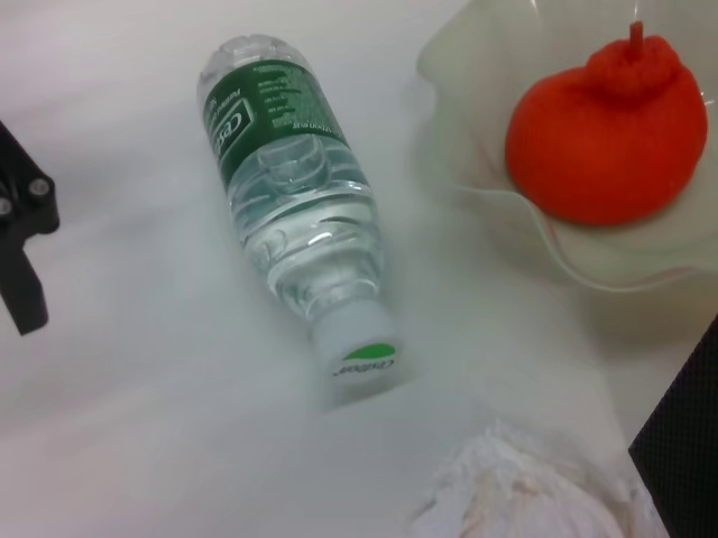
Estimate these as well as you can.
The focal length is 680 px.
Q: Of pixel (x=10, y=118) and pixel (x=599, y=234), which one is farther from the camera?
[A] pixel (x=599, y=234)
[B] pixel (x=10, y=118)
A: B
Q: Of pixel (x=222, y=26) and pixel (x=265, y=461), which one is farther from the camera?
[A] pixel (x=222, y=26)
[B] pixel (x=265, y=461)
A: A
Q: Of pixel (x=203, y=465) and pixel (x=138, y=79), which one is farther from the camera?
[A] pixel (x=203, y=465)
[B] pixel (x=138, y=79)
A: B
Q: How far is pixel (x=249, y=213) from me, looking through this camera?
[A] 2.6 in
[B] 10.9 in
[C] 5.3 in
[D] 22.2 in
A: B
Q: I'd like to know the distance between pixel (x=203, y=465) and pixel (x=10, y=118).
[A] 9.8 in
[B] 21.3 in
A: A
